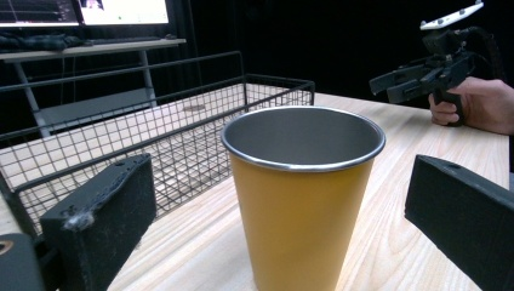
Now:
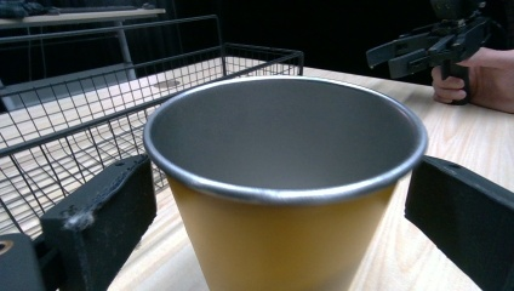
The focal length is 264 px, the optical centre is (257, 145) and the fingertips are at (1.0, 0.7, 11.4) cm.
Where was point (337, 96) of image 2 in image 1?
[336, 120]
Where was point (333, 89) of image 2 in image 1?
[334, 115]
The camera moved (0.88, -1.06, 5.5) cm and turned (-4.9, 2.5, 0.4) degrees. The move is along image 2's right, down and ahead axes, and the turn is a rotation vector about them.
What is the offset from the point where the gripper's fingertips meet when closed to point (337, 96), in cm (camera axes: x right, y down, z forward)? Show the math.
Match in image 1: (336, 120)
Lens distortion: small
With the camera's turn undone = (336, 120) rotated by (4.9, -2.5, -0.4) degrees = (324, 97)
Parallax in x = 324 − 337 = -13 px
Pixels from centre = 324 − 257 = 67 px
Depth = (focal length × move right − pixels from centre × move ahead) / parallax = (264 × 0.88 − 67 × 5.5) / (-13) = (232.32 − 368.5) / (-13) = -136.18 / (-13) = 10.5 cm
Right of the camera = (x − centre x) × depth / focal length = (337 − 257) × 10.5 / 264 = 3.2 cm
Down from the camera = (y − centre y) × depth / focal length = (96 − 145) × 10.5 / 264 = -1.9 cm
From the fingertips = (right, down, depth) − fingertips = (3.2, -1.9, 10.5) − (1.0, 0.7, 11.4) = (2.2, -2.6, -0.9) cm
If I closed now, would that point be between the fingertips? no
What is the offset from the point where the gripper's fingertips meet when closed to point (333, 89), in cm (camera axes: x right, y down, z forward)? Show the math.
Match in image 1: (334, 115)
Lens distortion: small
With the camera's turn undone = (334, 115) rotated by (4.9, -2.5, -0.4) degrees = (322, 92)
Parallax in x = 322 − 333 = -11 px
Pixels from centre = 322 − 257 = 65 px
Depth = (focal length × move right − pixels from centre × move ahead) / parallax = (264 × 0.88 − 65 × 5.5) / (-11) = (232.32 − 357.5) / (-11) = -125.18 / (-11) = 11.4 cm
Right of the camera = (x − centre x) × depth / focal length = (333 − 257) × 11.4 / 264 = 3.3 cm
Down from the camera = (y − centre y) × depth / focal length = (89 − 145) × 11.4 / 264 = -2.4 cm
From the fingertips = (right, down, depth) − fingertips = (3.3, -2.4, 11.4) − (1.0, 0.7, 11.4) = (2.3, -3.1, 0.0) cm
If I closed now, would that point be between the fingertips? no
